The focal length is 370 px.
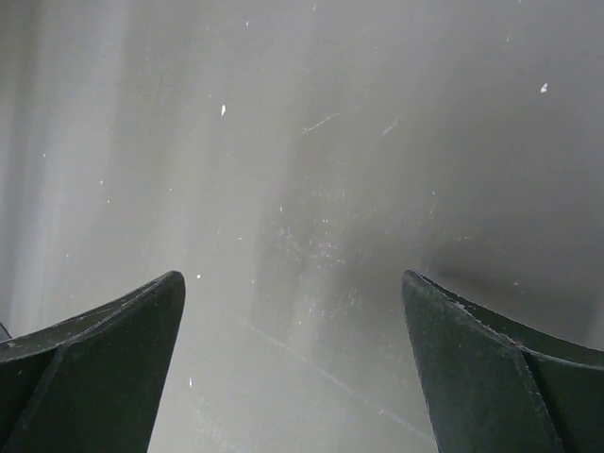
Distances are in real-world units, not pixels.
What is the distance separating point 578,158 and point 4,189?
58.2 centimetres

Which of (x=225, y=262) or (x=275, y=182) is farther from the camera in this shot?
(x=225, y=262)

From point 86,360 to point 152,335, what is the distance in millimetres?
36

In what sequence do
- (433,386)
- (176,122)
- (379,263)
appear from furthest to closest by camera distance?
(176,122)
(379,263)
(433,386)

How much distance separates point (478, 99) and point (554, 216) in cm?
5.3

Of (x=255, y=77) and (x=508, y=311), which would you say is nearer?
(x=508, y=311)

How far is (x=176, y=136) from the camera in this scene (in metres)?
0.256

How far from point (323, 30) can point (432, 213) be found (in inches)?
4.30

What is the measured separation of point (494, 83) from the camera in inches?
5.53

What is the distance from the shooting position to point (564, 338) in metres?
0.127

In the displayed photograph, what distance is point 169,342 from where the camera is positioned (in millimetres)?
130

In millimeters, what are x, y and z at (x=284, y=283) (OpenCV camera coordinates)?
(-9, 29, 199)

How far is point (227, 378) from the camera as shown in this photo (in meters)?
0.224

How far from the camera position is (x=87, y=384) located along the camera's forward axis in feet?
0.262

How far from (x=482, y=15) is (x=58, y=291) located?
1.359ft

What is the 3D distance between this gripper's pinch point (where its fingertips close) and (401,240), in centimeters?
5.1

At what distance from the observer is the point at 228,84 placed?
0.226 m

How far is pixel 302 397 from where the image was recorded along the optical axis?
192 mm

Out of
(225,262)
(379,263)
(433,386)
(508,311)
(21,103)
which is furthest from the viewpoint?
(21,103)

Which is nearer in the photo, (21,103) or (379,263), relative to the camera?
(379,263)

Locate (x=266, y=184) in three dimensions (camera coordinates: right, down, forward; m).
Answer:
(-0.020, -0.025, 0.208)

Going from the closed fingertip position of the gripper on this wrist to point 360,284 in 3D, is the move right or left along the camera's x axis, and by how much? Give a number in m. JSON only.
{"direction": "right", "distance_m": 0.031}

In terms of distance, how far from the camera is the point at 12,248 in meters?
0.444

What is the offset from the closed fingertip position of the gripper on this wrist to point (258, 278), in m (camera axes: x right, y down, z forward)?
(-0.021, 0.008, 0.062)

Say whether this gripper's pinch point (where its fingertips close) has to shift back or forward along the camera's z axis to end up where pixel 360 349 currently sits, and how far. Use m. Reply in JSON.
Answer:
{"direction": "forward", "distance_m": 0.024}

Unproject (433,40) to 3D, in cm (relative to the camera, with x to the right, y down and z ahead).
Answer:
(5.6, -8.0, 15.4)

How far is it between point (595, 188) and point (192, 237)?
0.692ft
